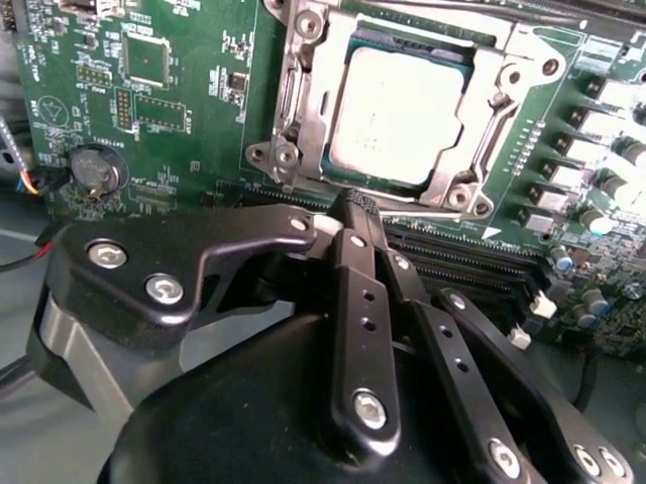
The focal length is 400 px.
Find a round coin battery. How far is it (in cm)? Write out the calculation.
Pixel: (94, 168)
Edge pixels: (86, 144), (110, 193)
Span in the image = √((110 - 86)² + (193 - 144)²) = 55 px
True span ≈ 2.2 cm
Depth = focal length × true span / span in the image = 400 × 2.2 / 55 = 16.0 cm
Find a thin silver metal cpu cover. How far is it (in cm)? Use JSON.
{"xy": [314, 112], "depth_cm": 14.3}
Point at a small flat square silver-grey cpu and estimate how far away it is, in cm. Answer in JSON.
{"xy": [400, 116], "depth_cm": 14.0}
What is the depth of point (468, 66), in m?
0.132
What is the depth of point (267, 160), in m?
0.161
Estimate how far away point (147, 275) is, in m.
0.073
